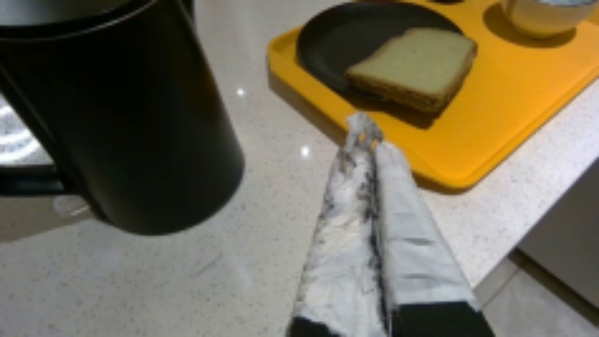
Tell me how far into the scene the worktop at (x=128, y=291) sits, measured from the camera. It's about 30.2 cm away.
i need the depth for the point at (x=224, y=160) Estimated at 32.9 cm.
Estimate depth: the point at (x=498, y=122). It's 38.1 cm away.
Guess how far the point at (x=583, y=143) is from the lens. The point at (x=583, y=143) sits about 35.7 cm away.
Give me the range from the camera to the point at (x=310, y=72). I'd estimate 43.1 cm.
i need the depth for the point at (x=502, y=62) Estimated at 44.3 cm.
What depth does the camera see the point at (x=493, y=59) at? Approximately 44.9 cm.
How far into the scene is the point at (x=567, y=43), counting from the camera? The point at (x=567, y=43) sits about 45.9 cm away.
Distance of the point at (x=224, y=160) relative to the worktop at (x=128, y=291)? Best guess: 12.3 cm.
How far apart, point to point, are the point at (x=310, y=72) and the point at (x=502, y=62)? Roughly 22.8 cm.
